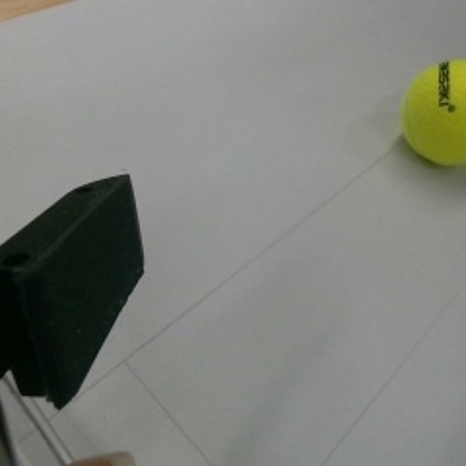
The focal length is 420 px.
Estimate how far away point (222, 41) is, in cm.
35.3
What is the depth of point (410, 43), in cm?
39.6
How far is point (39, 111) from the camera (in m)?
0.28
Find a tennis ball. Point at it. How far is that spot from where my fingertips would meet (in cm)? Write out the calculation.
Where the fingertips would meet: at (313, 215), depth ~ 10.8 cm
Tennis ball: at (457, 99), depth ~ 24.6 cm
Ahead = object depth - fingertip depth = 24.6 - 10.8 = 13.8 cm
Right of the fingertips ~ 9.0 cm
Down from the fingertips ~ -7.3 cm
Total distance = sqrt(ahead**2 + right**2 + down**2) = sqrt(13.8**2 + 9.0**2 + (-7.3)**2) = 18.0 cm
